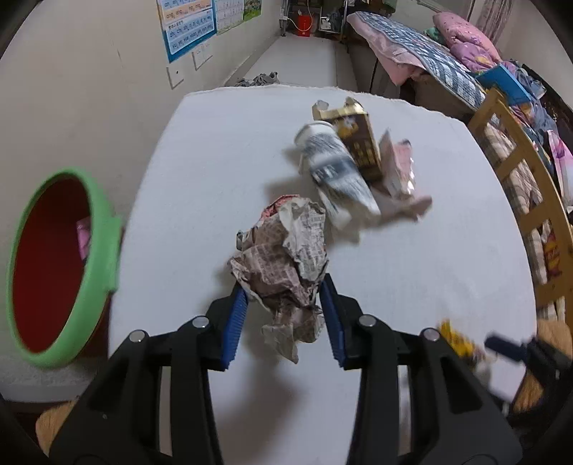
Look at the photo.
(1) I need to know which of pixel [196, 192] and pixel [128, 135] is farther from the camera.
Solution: pixel [128, 135]
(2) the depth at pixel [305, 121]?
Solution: 253 mm
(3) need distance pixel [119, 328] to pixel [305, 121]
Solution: 302 mm
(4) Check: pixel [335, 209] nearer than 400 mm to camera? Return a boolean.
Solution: true
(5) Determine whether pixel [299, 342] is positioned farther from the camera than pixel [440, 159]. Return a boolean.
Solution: false
